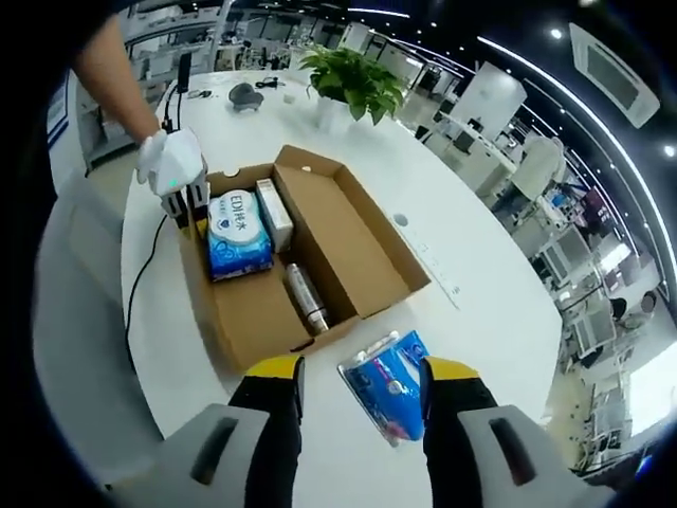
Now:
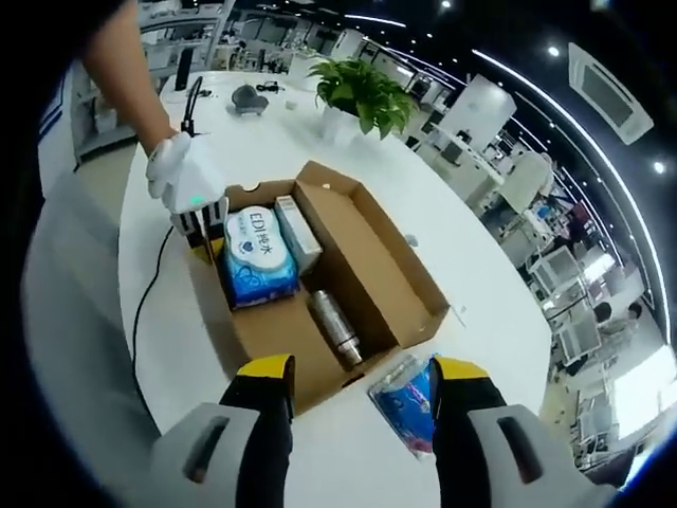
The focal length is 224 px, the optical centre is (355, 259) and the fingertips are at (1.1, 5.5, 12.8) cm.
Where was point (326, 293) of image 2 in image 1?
[298, 267]
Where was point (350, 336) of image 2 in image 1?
[319, 307]
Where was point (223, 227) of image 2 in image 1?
[207, 209]
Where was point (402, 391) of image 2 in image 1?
[367, 365]
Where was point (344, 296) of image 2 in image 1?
[315, 270]
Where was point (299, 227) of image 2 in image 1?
[274, 205]
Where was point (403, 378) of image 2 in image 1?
[375, 354]
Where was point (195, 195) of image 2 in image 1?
[172, 179]
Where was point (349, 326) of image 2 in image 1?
[318, 297]
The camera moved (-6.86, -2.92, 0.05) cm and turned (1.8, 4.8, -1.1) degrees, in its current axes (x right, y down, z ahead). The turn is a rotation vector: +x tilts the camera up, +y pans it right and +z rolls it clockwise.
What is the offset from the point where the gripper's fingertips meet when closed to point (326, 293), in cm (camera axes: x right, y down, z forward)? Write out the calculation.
Match in image 1: (298, 267)
Lens distortion: small
With the camera's turn undone = (298, 267) rotated by (-1.8, -4.8, 1.1) degrees = (277, 273)
Shift in x = 277 − 326 = -49 px
Pixels from centre = 277 − 355 = -78 px
Depth = (focal length × move right − pixels from centre × move ahead) / shift = (224 × (-6.86) − (-78) × 0.05) / (-49) = (-1536.64 − (-3.9)) / (-49) = -1532.74 / (-49) = 31.3 cm
Right of the camera = (x − centre x) × depth / focal length = (326 − 355) × 31.3 / 224 = -4.1 cm
Down from the camera = (y − centre y) × depth / focal length = (293 − 259) × 31.3 / 224 = 4.8 cm
Offset = (right, down, depth) − fingertips = (-4.1, 4.8, 31.3) − (1.1, 5.5, 12.8) = (-5.2, -0.7, 18.5) cm
Between the fingers? no
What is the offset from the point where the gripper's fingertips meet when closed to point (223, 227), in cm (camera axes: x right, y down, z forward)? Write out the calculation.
Match in image 1: (207, 209)
Lens distortion: too large to triangulate
Depth by eye ≈ 25.8 cm
Right of the camera ≈ -17.6 cm
Down from the camera ≈ -4.3 cm
Offset = (right, down, depth) − fingertips = (-17.6, -4.3, 25.8) − (1.1, 5.5, 12.8) = (-18.7, -9.8, 13.0) cm
Between the fingers? no
